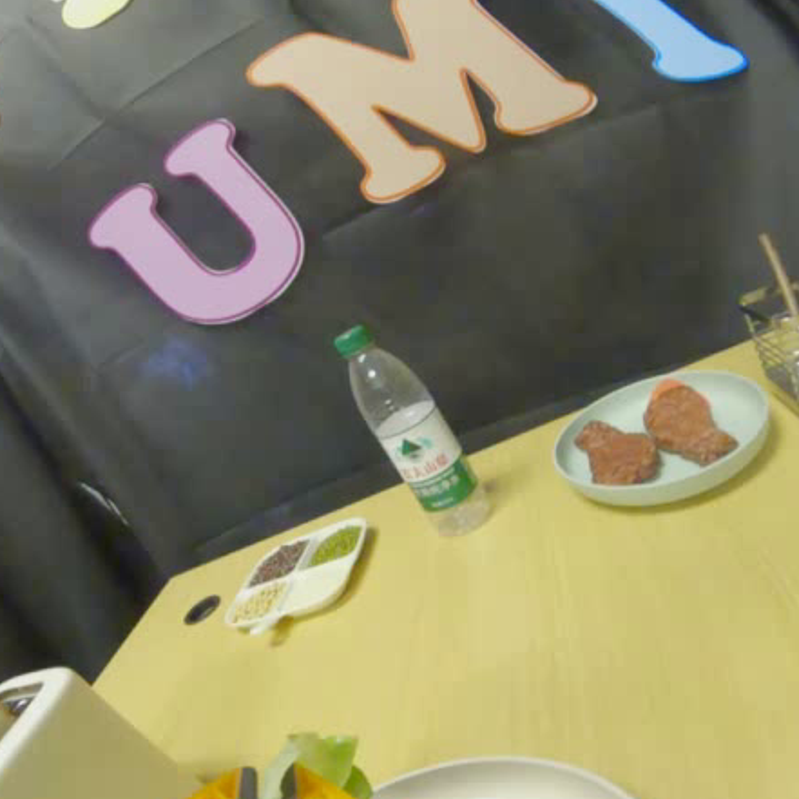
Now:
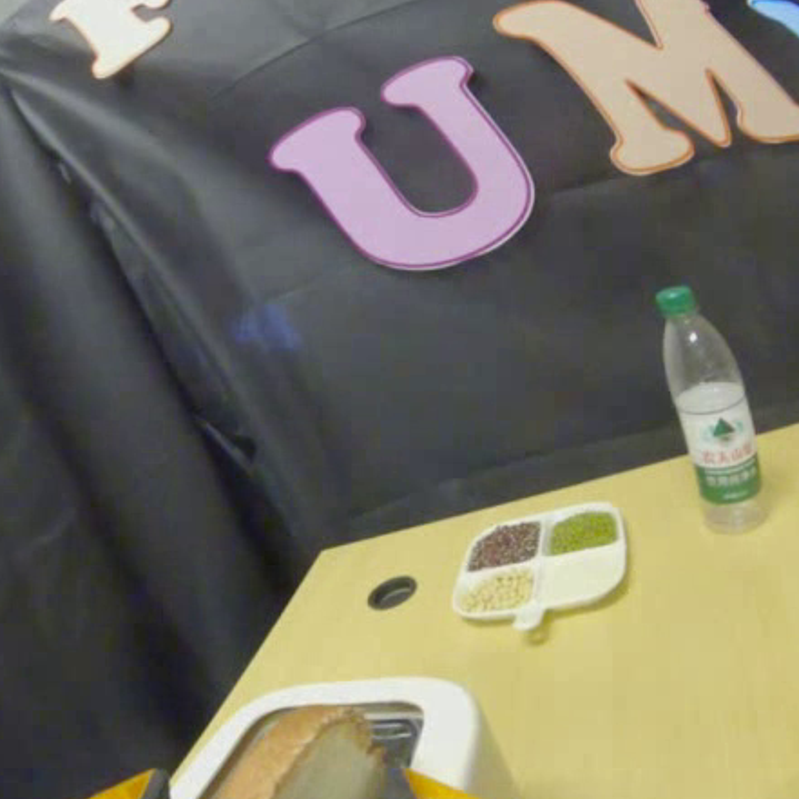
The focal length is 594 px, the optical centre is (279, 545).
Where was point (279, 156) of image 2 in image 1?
[95, 236]
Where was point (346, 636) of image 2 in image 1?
[164, 648]
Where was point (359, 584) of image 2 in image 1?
[184, 604]
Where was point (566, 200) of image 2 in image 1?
[338, 236]
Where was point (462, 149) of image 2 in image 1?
[237, 208]
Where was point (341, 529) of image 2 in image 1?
[190, 557]
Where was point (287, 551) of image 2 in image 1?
[151, 579]
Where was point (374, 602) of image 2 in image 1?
[189, 618]
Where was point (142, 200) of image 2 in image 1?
out of view
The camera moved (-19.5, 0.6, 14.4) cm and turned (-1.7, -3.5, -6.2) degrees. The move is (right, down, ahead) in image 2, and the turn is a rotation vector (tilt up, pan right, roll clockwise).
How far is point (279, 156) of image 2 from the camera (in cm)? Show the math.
Same point in image 1: (95, 236)
Lens distortion: too large to triangulate
Depth by eye ≈ 70.6 cm
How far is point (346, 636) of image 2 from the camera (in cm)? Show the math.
Same point in image 1: (164, 648)
Lens distortion: too large to triangulate
Depth by eye ≈ 61.2 cm
